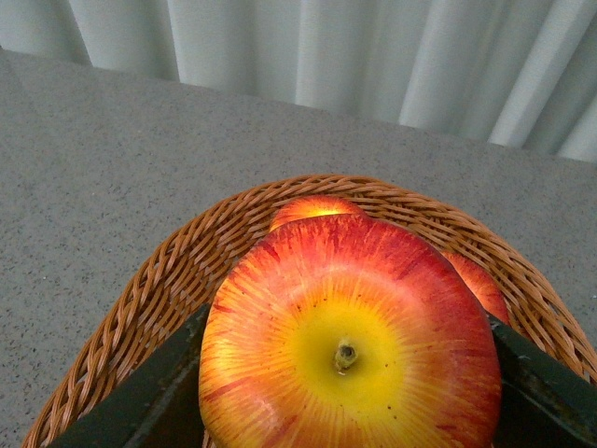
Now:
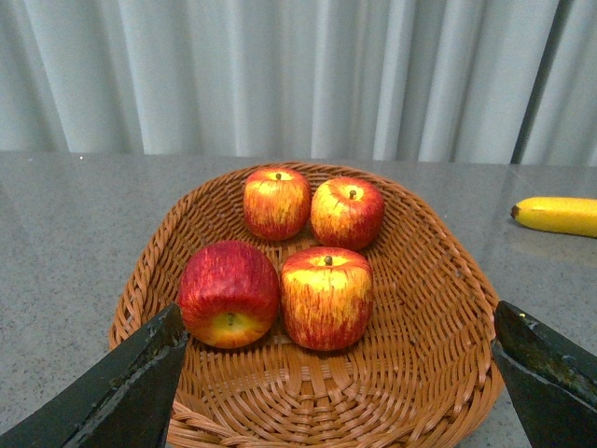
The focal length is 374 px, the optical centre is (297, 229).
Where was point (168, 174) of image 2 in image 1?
[197, 126]
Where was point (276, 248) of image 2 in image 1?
hidden
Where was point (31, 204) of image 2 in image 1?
[16, 154]
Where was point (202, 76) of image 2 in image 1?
out of view
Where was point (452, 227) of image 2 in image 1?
out of view
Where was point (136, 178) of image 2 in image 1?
[155, 128]
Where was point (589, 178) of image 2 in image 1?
out of view
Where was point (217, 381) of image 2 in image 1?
out of view
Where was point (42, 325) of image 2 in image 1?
out of view
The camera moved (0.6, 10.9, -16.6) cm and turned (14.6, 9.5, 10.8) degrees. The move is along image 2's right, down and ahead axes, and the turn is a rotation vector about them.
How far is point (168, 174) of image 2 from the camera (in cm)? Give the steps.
Same point in image 1: (197, 126)
Lens distortion: small
Corrected for the turn = (197, 126) rotated by (-14.6, -9.5, -10.8) degrees = (122, 247)
Disparity in y = 247 - 174 = 73 px
Pixels from centre = 247 - 229 = 18 px
Depth = (focal length * move down - pixels from centre * move ahead) / disparity = (374 * 10.9 - 18 * (-16.6)) / 73 = (4076.6 - (-298.8)) / 73 = 4375.4 / 73 = 59.9 cm
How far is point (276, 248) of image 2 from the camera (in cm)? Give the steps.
Same point in image 1: hidden, so can't triangulate
Estimated depth: about 38.1 cm
